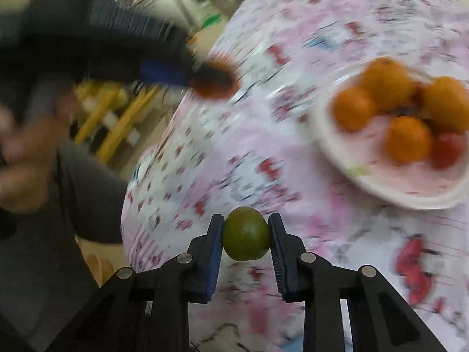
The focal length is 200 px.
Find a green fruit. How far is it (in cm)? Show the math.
Position in the image: (246, 233)
Edges: (246, 206), (246, 261)
Apparent span = 261 - 206 = 55 px
Physical span: about 3.2 cm
Distance from the camera = focal length * physical span / apparent span = 200 * 3.2 / 55 = 11.6 cm
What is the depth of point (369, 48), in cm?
21.8
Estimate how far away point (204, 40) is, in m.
1.84
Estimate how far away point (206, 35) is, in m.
1.90
